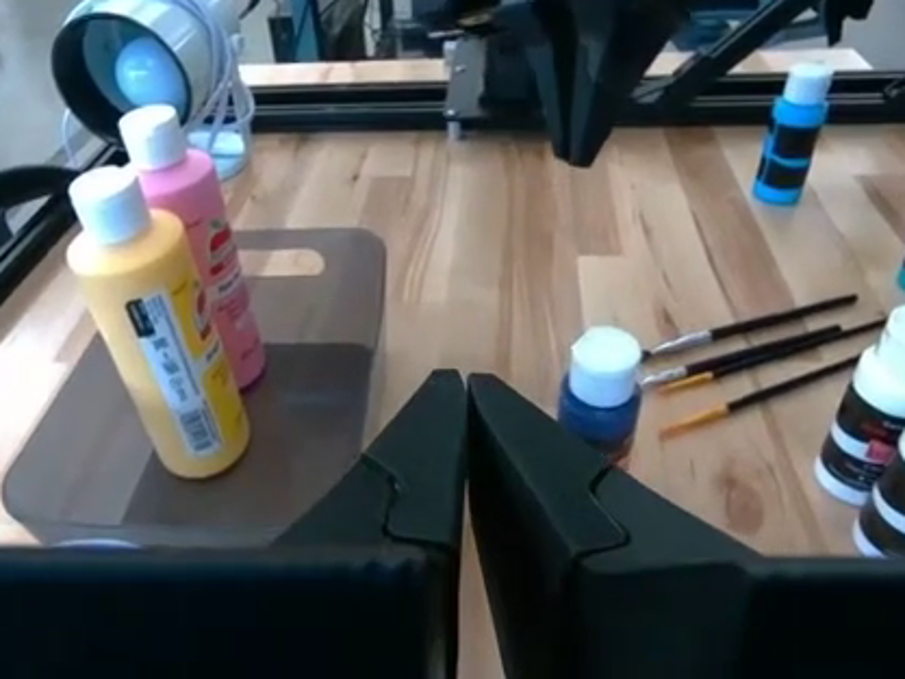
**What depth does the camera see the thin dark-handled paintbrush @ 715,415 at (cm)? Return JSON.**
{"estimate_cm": 38}

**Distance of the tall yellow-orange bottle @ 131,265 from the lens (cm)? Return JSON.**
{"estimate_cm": 28}

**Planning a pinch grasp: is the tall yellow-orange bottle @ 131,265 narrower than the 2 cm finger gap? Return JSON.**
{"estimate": false}

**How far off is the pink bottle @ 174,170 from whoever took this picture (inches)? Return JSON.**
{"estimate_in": 13}

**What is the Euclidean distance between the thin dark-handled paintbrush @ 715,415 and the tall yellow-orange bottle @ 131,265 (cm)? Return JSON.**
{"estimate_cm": 30}

